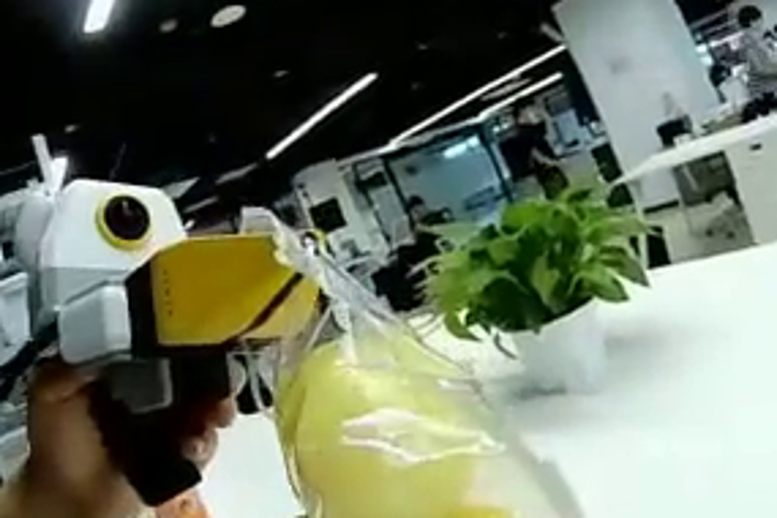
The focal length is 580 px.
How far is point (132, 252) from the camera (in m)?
0.23
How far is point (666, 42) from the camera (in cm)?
495.4
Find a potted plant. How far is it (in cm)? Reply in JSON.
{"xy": [522, 279], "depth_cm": 83.3}
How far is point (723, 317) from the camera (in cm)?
82.3
